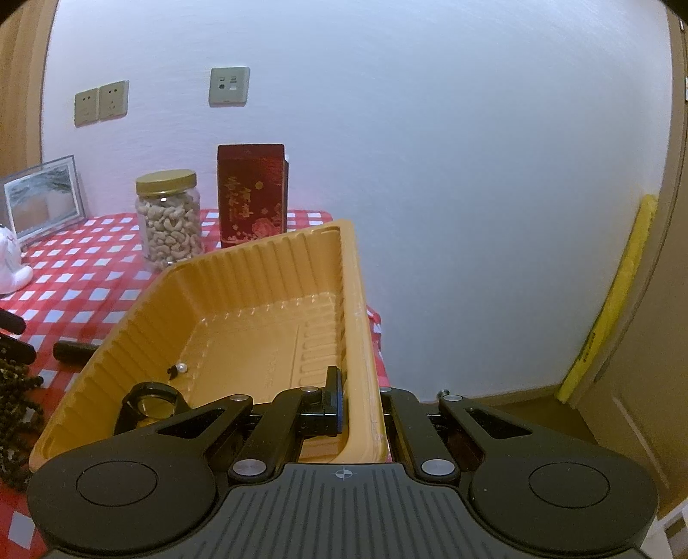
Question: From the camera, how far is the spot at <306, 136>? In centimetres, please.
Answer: 62.6 cm

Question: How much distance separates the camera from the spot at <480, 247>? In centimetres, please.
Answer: 81.8 cm

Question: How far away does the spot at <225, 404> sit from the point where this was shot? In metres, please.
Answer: 0.084 m

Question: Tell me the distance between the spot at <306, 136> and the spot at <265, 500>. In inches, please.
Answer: 27.4 in

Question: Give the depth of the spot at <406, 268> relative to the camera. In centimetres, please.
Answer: 82.4 cm

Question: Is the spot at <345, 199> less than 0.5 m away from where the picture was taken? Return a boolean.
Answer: false

